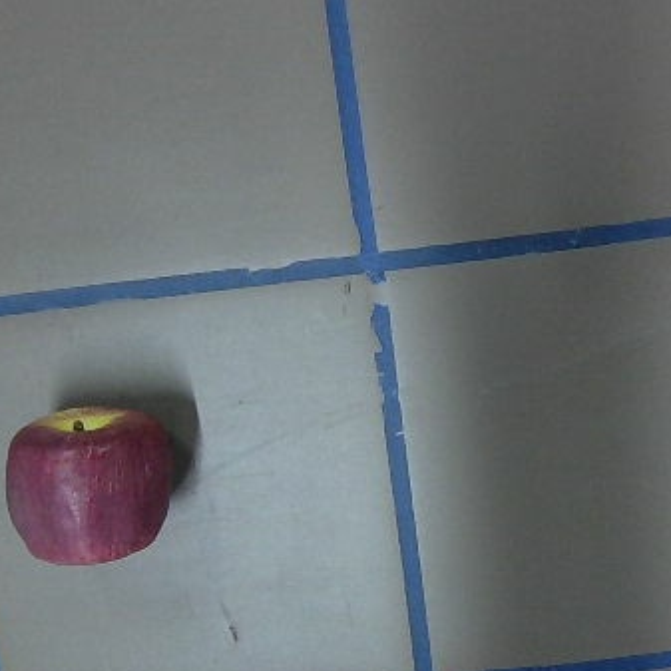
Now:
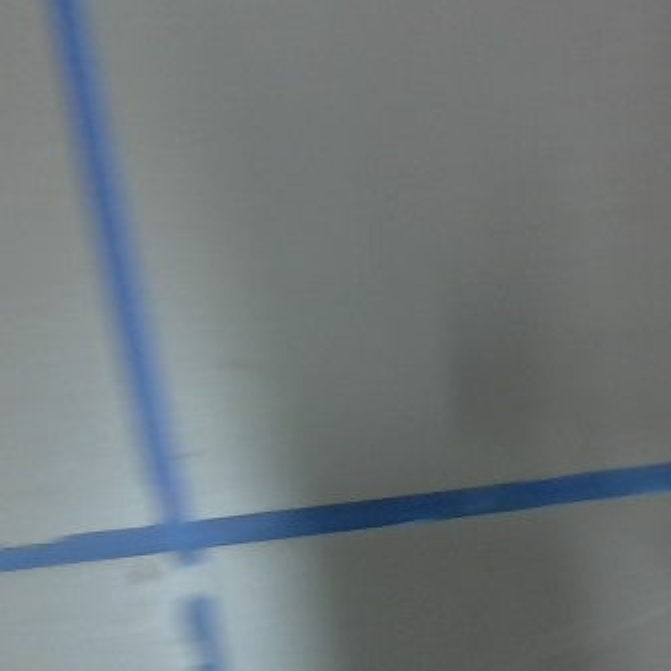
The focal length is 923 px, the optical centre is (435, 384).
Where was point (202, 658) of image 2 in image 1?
[375, 346]
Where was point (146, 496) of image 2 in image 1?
[348, 236]
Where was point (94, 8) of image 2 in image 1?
out of view
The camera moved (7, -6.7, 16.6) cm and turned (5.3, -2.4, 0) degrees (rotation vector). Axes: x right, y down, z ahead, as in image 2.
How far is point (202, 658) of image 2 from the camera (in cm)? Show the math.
Match in image 1: (375, 346)
Lens distortion: small
Without the rotation = (375, 346) rotated by (-5.3, 2.4, 0) degrees = (414, 431)
Disparity in y = 431 - 658 = -227 px
Pixels from centre = 431 - 384 = 47 px
Depth = (focal length * move down - pixels from centre * move ahead) / disparity = (923 * (-6.7) - 47 * 16.6) / (-227) = (-6184.1 - 780.2) / (-227) = -6964.3 / (-227) = 30.7 cm
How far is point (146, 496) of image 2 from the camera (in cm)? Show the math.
Match in image 1: (348, 236)
Lens distortion: small
Without the rotation = (348, 236) rotated by (-5.3, 2.4, 0) degrees = (388, 323)
Disparity in x = 388 - 146 = 242 px
Pixels from centre = 388 - 435 = -47 px
Depth = (focal length * move right - pixels from centre * move ahead) / disparity = (923 * 7 - (-47) * 16.6) / 242 = (6461 - (-780.2)) / 242 = 7241.2 / 242 = 29.9 cm
